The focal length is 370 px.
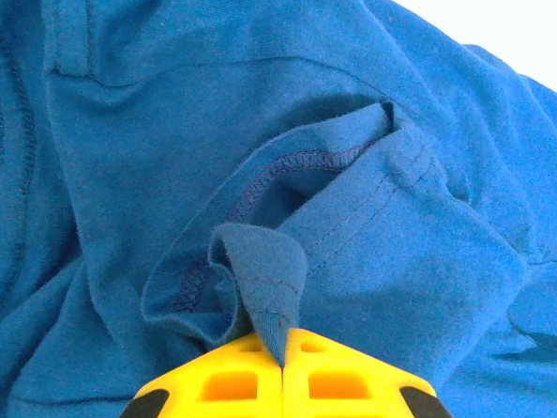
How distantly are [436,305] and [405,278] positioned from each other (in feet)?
0.048

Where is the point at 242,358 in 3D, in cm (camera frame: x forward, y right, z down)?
(7.4, -0.7, 3.0)

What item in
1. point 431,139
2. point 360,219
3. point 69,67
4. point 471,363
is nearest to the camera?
point 69,67

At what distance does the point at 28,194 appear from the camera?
0.362 ft

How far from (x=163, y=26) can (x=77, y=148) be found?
4.4 centimetres

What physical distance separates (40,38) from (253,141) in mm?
71

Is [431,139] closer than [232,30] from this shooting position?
No

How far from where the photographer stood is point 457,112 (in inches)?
6.04

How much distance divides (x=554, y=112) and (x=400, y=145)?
12.3cm

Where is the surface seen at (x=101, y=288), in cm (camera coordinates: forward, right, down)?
(10.7, -5.2, 2.3)

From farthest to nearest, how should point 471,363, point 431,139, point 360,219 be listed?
point 471,363
point 431,139
point 360,219

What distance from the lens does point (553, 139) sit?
178mm

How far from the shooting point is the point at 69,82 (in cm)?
10.3

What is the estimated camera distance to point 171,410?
58 millimetres

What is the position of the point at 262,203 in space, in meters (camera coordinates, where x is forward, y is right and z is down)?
(0.122, -0.005, -0.002)

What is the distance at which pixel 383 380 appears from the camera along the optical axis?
0.213ft

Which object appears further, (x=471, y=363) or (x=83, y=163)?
(x=471, y=363)

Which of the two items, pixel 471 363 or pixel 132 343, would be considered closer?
pixel 132 343

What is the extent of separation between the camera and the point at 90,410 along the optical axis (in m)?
0.106

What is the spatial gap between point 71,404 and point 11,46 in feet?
0.351

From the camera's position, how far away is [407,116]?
0.453 feet

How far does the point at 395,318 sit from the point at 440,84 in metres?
0.097

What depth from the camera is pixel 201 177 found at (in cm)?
11.7
